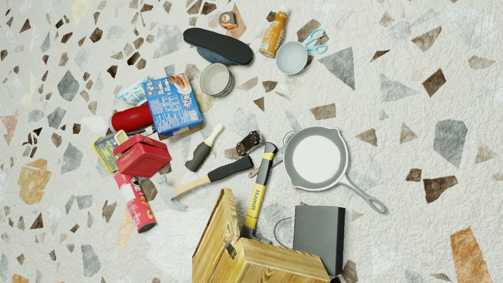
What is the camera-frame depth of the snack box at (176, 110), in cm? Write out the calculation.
Edge pixels: (165, 77), (182, 134)
Real size across the line of sight ≈ 20.5 cm
Size in the image = √((182 − 165)² + (134 − 77)²) = 59 px
Focal length ≈ 360 px
Depth = focal length × real size ÷ size in the image = 360 × 20.5 ÷ 59 = 125.1 cm
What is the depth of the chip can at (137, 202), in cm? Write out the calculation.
Edge pixels: (119, 172), (145, 231)
Real size across the line of sight ≈ 23.0 cm
Size in the image = √((145 − 119)² + (231 − 172)²) = 64 px
Depth = focal length × real size ÷ size in the image = 360 × 23.0 ÷ 64 = 129.4 cm
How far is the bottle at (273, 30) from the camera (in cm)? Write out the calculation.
Edge pixels: (286, 7), (265, 56)
Real size across the line of sight ≈ 17.3 cm
Size in the image = √((286 − 265)² + (56 − 7)²) = 53 px
Depth = focal length × real size ÷ size in the image = 360 × 17.3 ÷ 53 = 117.5 cm
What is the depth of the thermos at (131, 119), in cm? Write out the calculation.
Edge pixels: (109, 126), (151, 114)
Real size across the line of sight ≈ 16.4 cm
Size in the image = √((151 − 109)² + (126 − 114)²) = 44 px
Depth = focal length × real size ÷ size in the image = 360 × 16.4 ÷ 44 = 134.2 cm
